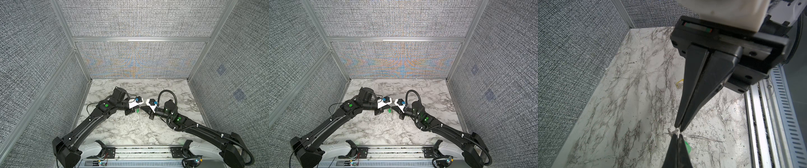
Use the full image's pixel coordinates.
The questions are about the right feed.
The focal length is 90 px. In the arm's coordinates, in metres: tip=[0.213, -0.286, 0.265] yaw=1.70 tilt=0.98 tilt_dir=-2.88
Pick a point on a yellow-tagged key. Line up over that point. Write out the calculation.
Yellow-tagged key: at (679, 82)
Spot straight below the gripper: (675, 140)
Gap right in the picture ≈ -0.027 m (measured in the arm's xy plane; from this camera angle, the point appears right of the landing spot)
Gap up in the picture ≈ 0.213 m
Picture right, in the arm's axes = (cos(yaw), sin(yaw)) = (cos(1.70), sin(1.70)) = (-0.129, 0.992)
Picture up, in the arm's axes = (-sin(yaw), cos(yaw)) = (-0.992, -0.129)
Move = gap right × picture right + gap up × picture up = -0.027 × (-0.129, 0.992) + 0.213 × (-0.992, -0.129) = (-0.208, -0.054) m
New position = tip + move = (0.213, -0.286) + (-0.208, -0.054) = (0.005, -0.340) m
Length of the move = √((-0.208)² + (-0.054)²) = 0.215 m
Already lined up (within 0.02 m)? 0.215 ≥ 0.02, so no
